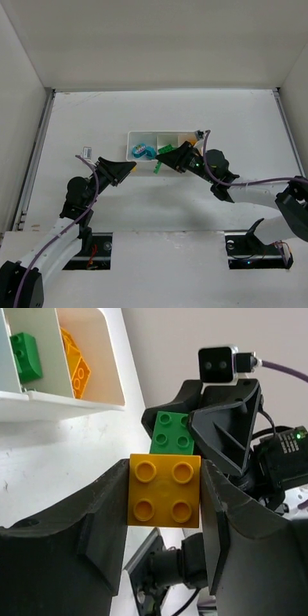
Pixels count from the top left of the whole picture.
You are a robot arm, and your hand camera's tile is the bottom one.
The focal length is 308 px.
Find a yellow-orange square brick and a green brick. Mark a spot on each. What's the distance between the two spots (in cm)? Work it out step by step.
Yellow-orange square brick: pixel (164, 490), depth ≈ 13.4 cm
Green brick: pixel (25, 357), depth ≈ 31.9 cm
Difference in the image plane ≈ 18.8 cm
Depth difference = 31.9 - 13.4 = 18.5 cm
Total distance = √(difference in the image plane² + depth difference²) = √(18.8² + 18.5²) = 26.4 cm
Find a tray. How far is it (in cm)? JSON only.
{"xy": [47, 401], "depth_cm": 23.9}
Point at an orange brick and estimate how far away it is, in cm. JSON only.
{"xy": [77, 369], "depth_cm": 37.4}
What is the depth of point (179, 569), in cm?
55.1
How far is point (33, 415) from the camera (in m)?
0.309
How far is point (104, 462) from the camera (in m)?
0.517
